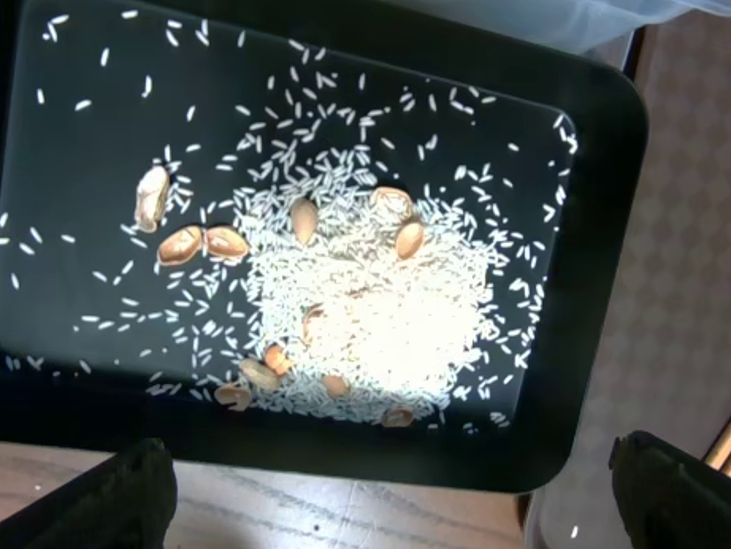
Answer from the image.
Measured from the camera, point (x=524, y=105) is 0.24 metres away.
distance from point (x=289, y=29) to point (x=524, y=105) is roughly 0.11 metres
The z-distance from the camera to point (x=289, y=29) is 0.22 metres.
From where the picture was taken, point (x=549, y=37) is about 0.21 metres away.
